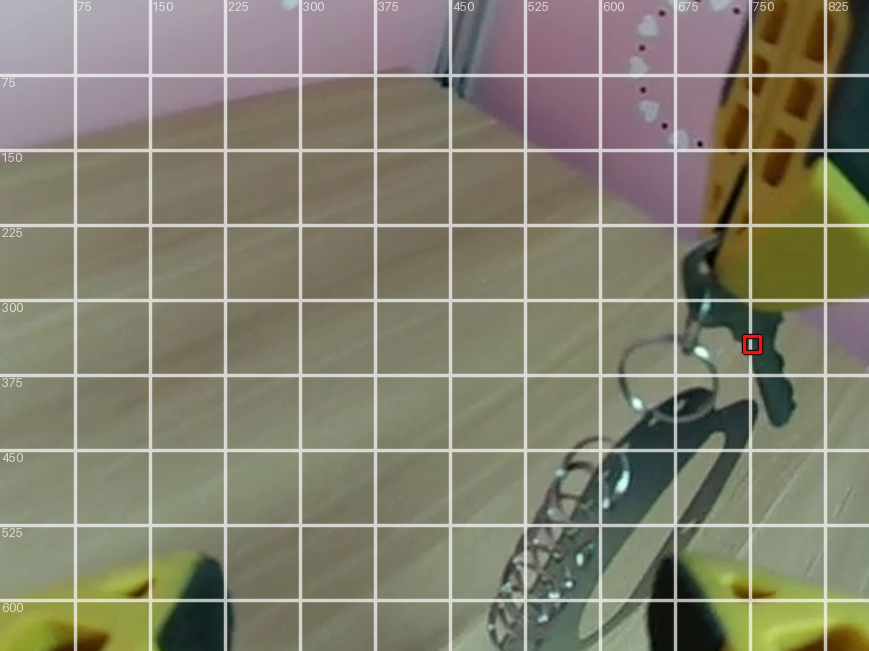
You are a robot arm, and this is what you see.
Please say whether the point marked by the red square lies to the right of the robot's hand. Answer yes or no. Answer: yes
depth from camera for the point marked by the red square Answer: about 15.1 centimeters
